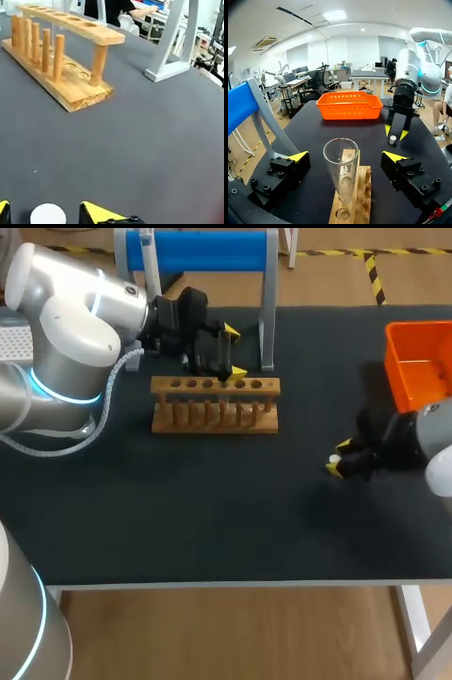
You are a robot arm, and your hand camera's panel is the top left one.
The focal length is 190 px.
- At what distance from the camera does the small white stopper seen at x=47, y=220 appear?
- about 9.2 cm
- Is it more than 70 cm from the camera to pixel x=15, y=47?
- no
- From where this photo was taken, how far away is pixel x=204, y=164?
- about 20.4 cm
